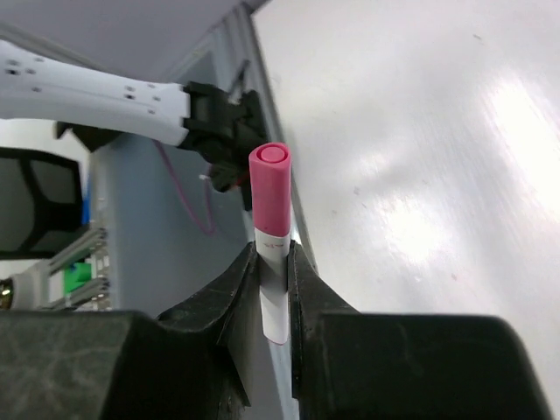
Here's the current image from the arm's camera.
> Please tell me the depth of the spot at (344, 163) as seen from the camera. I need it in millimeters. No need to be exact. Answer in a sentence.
That's 459 mm.
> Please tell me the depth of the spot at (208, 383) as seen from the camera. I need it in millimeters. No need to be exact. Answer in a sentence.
That's 61 mm.
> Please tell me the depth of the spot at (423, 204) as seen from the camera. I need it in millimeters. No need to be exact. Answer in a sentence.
That's 390 mm.
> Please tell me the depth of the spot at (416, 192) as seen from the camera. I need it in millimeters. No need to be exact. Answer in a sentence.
That's 396 mm.
